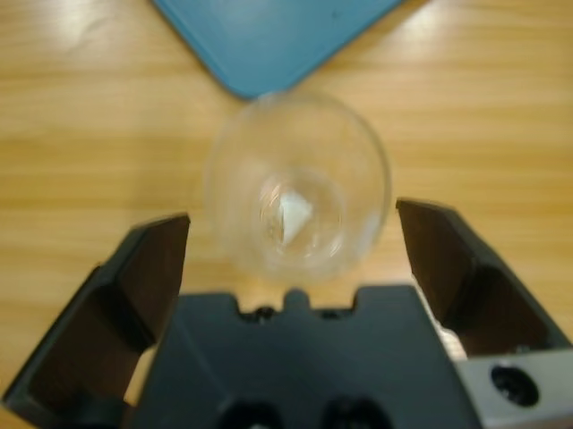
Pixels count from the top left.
What is the true 3D distance from the blue tray at 269,37 to the wooden table at 81,134? 158 mm
How much distance separates the camera from the wooden table at 81,134? 197 mm
Compute the depth of the blue tray at 269,37 in camera coordinates. 196 mm
Compute the depth of point 449,16 in camera coordinates. 194 mm
